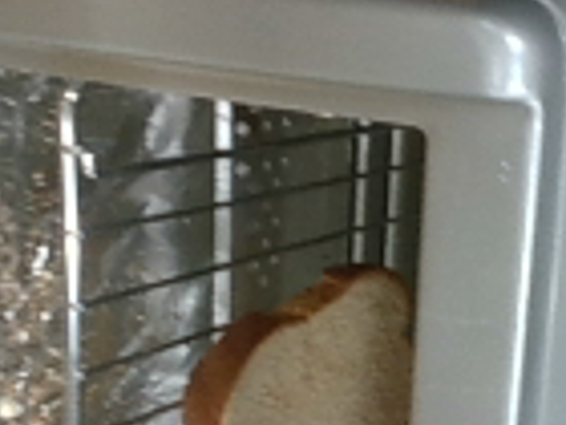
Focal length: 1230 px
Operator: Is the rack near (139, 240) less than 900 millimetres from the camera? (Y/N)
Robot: Y
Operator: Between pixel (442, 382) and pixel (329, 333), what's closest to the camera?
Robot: pixel (442, 382)
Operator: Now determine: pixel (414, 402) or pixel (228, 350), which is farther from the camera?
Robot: pixel (228, 350)
